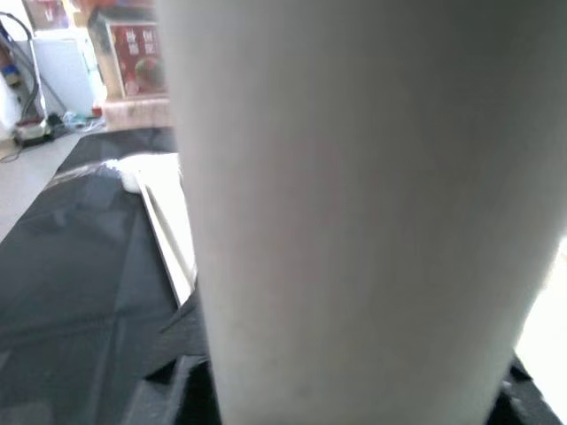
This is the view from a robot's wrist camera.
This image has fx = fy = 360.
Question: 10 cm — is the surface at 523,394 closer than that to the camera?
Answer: yes

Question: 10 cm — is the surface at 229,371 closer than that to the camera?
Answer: yes

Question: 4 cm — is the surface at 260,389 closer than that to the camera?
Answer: no

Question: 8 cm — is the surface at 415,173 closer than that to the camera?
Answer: yes

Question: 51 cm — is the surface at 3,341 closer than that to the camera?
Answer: yes

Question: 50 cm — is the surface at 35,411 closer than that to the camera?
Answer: yes

